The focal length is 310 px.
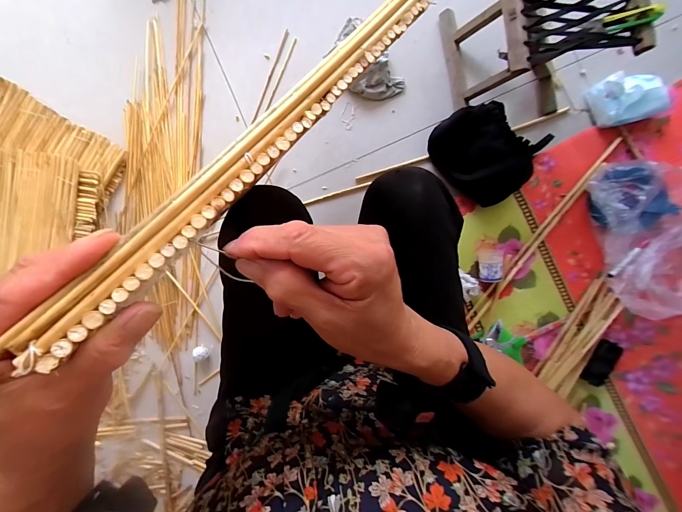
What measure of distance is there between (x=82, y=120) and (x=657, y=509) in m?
1.73

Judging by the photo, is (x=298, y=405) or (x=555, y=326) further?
(x=555, y=326)

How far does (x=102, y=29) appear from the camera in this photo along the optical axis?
2.467 feet

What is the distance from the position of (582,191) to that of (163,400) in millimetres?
1133

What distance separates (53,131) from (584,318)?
141.9 cm

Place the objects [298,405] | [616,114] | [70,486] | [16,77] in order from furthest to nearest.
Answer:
[16,77] > [616,114] > [298,405] > [70,486]

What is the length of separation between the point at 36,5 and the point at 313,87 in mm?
1050

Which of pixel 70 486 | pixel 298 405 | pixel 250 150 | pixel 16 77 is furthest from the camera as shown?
pixel 16 77

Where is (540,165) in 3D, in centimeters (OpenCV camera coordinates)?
(48.2, -21.7, 75.5)

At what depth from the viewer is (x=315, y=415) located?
0.34 meters

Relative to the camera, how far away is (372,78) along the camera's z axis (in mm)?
743

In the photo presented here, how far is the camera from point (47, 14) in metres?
0.76

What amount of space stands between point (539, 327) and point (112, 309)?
91.8cm

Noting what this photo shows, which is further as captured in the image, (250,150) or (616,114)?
(616,114)

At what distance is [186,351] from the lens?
0.80 m

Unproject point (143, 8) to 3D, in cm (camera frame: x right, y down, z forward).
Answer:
(-47.9, -60.0, 75.9)

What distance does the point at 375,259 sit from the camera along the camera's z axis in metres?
0.17

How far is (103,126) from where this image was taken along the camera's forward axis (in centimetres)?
76.7

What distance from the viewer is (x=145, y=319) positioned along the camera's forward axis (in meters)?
0.15

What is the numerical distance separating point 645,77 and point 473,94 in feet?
1.15

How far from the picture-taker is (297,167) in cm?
79.9

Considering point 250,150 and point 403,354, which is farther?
point 403,354

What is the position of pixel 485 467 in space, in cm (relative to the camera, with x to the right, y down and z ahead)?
(11.8, 17.4, 25.7)
